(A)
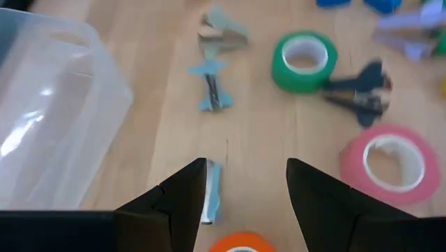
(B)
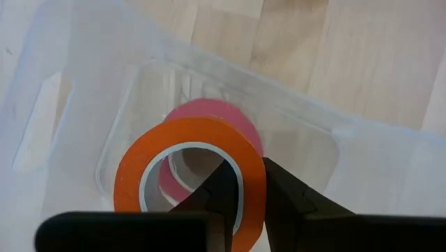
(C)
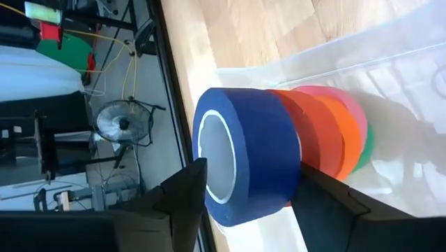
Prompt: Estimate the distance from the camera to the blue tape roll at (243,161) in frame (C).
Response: 8.3 centimetres

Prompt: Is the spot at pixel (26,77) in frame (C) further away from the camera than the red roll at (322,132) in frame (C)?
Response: yep

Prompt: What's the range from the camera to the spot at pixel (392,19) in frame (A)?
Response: 21.9 centimetres

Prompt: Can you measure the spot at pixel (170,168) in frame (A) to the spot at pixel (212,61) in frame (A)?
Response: 12.8 centimetres

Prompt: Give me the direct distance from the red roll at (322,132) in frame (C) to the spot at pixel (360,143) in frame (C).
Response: 5.2 centimetres

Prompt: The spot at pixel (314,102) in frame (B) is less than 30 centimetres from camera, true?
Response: yep

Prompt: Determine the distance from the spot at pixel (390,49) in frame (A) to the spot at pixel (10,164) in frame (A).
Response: 42.1 centimetres

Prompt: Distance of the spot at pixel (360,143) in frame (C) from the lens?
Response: 14.2 centimetres

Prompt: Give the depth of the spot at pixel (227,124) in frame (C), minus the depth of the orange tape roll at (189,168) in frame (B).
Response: -7.6 centimetres

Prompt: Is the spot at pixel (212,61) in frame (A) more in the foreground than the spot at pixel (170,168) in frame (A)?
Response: nope

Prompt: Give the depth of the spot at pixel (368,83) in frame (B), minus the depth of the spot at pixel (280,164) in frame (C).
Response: 8.5 centimetres

